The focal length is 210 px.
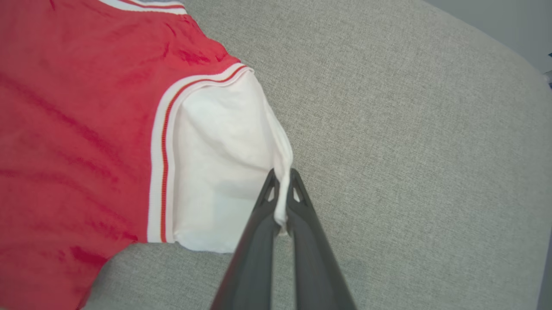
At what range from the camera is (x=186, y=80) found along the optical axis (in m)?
0.156

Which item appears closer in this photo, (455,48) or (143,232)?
(143,232)

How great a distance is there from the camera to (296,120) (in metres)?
0.168

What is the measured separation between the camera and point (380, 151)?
17.1 cm

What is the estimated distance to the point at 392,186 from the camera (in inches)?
6.63

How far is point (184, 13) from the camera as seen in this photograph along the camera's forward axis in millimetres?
169

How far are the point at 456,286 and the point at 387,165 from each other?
113 millimetres

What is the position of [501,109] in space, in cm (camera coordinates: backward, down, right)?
(-19.3, -4.2, 21.6)

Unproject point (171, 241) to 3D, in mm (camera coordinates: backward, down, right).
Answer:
(-146, 61, -72)

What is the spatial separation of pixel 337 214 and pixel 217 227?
0.088 m

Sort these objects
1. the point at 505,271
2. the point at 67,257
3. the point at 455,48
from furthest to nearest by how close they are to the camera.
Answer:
1. the point at 455,48
2. the point at 505,271
3. the point at 67,257

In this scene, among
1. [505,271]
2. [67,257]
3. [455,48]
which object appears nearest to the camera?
[67,257]

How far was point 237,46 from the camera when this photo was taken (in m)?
0.174

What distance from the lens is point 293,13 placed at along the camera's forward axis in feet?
0.608

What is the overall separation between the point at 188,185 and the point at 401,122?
0.176 meters

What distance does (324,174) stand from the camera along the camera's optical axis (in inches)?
6.47

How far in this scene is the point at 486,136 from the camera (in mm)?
186

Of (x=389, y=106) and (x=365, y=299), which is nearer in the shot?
(x=365, y=299)

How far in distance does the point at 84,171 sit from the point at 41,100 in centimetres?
6.2

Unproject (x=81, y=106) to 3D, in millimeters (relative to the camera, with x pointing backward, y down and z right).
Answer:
(-149, -34, -139)

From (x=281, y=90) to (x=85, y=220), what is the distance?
0.169 meters

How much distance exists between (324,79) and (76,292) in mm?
239

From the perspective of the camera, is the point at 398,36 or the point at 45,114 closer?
the point at 45,114
